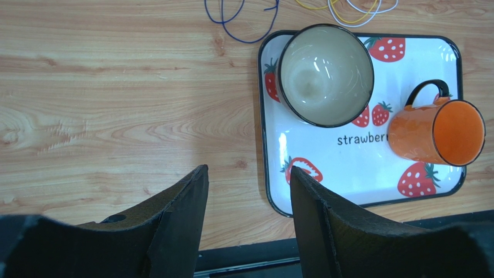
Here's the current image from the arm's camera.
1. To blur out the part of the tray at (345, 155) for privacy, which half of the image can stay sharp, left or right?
Left
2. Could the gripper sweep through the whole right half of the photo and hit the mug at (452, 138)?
Yes
